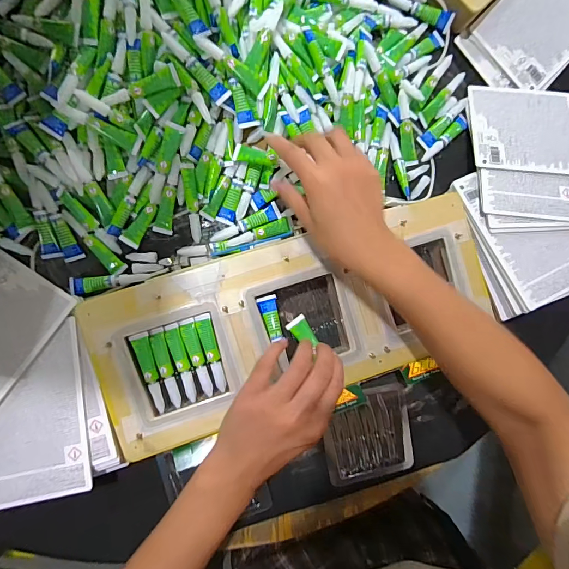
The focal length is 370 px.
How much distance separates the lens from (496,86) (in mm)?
466

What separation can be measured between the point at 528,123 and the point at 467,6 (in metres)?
0.151

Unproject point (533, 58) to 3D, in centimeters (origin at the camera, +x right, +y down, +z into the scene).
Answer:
(30.4, -27.6, 45.8)

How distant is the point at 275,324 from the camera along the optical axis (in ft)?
1.278

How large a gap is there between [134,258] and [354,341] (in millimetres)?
253

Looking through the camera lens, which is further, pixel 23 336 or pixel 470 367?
pixel 23 336

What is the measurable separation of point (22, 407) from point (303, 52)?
463 mm

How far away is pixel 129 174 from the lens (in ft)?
1.272

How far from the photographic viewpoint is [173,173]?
15.42 inches

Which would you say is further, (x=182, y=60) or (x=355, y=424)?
(x=355, y=424)

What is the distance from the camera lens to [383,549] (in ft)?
1.587

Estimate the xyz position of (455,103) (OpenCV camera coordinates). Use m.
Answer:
(0.207, -0.218, 0.452)

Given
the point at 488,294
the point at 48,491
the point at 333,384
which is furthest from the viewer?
the point at 488,294

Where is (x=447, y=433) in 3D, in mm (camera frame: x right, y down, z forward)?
(201, 183, 451)

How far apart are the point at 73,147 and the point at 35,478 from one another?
0.324m

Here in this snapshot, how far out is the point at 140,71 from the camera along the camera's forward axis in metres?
0.378

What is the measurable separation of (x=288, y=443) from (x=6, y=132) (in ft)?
1.320

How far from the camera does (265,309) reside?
39.0cm

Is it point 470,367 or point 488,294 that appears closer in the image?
point 470,367

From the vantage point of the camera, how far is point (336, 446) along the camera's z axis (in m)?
0.424

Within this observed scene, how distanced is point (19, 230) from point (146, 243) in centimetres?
12.3

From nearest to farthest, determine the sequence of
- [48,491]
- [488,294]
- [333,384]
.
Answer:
1. [333,384]
2. [48,491]
3. [488,294]

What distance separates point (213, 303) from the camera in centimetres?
37.8
